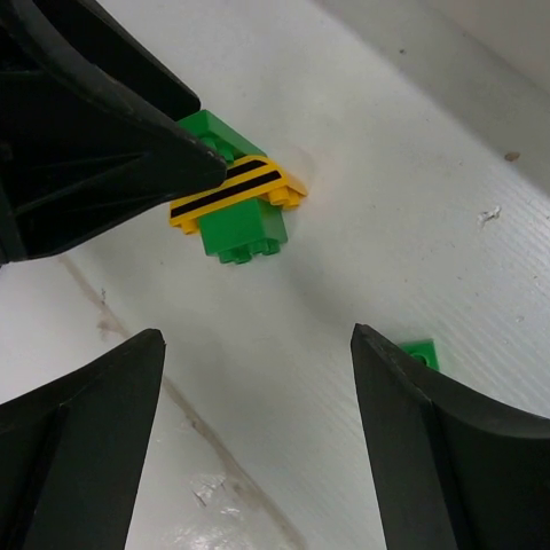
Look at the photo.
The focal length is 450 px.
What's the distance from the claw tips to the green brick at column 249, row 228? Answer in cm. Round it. 7
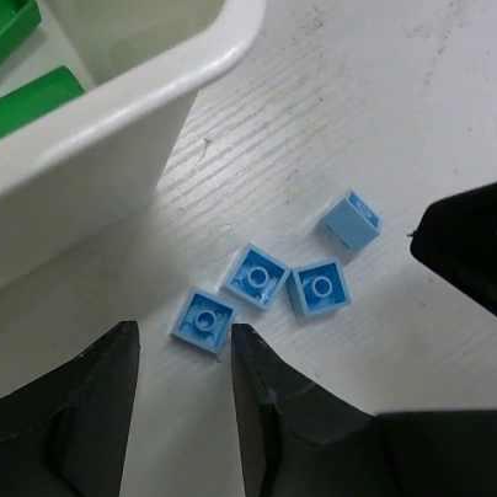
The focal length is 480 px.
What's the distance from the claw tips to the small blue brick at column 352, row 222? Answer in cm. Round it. 6
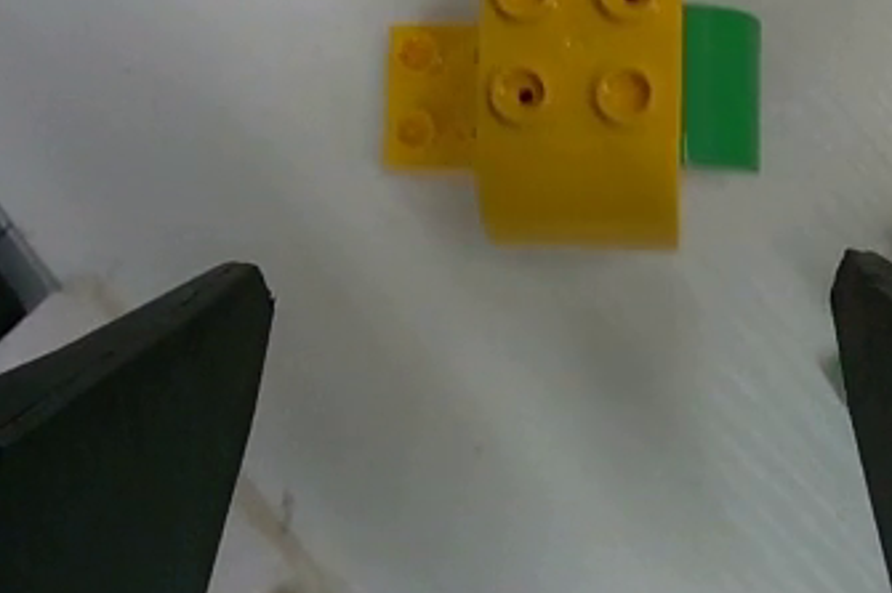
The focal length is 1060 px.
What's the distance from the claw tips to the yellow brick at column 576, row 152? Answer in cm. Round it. 2
